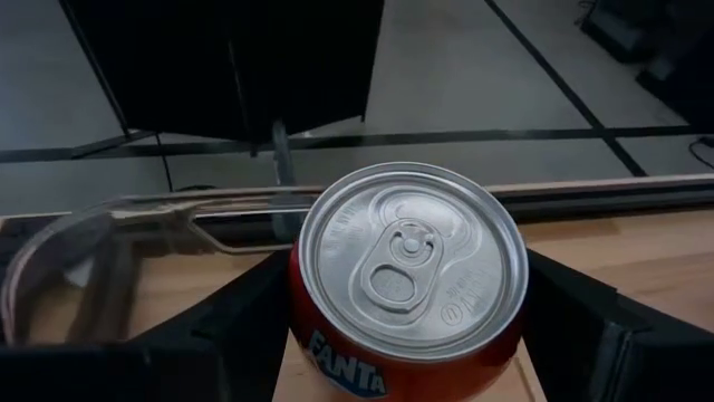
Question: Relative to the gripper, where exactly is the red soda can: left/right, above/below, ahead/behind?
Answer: right by 0.001 m, up by 0.014 m and back by 0.022 m

